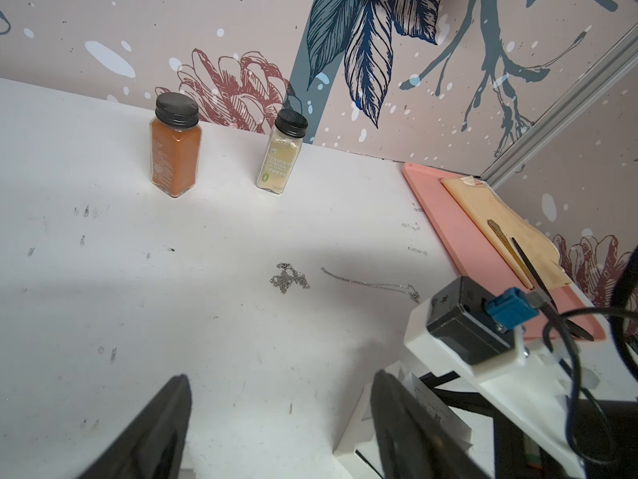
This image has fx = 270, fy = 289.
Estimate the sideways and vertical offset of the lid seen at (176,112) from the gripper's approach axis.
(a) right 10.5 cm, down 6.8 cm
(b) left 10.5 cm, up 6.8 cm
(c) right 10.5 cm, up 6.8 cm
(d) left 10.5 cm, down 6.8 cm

(b)

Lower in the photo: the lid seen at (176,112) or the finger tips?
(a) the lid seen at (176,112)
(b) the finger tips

(b)

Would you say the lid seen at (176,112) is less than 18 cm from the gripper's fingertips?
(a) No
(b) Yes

(a)

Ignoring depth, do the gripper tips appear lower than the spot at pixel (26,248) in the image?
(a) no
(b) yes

(b)

